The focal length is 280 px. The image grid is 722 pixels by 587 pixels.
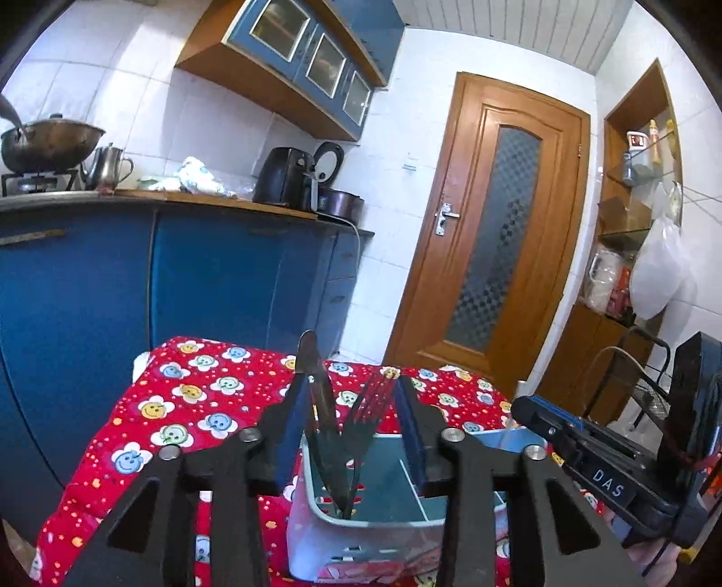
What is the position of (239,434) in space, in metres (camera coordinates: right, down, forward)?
(-0.037, 0.040, 0.077)

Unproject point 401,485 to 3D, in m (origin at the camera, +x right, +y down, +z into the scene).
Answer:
(0.030, 0.113, 0.153)

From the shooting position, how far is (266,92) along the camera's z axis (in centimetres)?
88.9

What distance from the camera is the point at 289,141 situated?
1336 millimetres

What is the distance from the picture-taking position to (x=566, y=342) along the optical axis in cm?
109.6

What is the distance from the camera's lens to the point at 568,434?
11.2 centimetres

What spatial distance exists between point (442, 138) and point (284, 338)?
1347mm

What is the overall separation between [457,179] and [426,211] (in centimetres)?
25.4

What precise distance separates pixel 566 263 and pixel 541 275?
0.588 ft

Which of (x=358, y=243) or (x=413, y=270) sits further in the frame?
(x=413, y=270)

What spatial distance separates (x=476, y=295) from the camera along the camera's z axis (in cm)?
140.7

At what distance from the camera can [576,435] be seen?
0.346 ft

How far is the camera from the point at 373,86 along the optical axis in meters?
1.32

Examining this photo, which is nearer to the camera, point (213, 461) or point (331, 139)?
point (213, 461)

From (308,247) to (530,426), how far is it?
39.05 inches

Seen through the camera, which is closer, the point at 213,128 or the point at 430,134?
the point at 213,128

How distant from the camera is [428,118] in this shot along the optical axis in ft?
4.27

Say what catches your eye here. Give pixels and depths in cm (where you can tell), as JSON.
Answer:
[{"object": "wire chair", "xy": [641, 389]}, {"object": "knife", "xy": [317, 398], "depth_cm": 12.2}, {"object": "pale blue utensil holder", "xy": [361, 533], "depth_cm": 9.5}, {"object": "red flowered tablecloth", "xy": [180, 398], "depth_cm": 25.5}, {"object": "fork", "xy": [367, 407], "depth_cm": 12.0}]
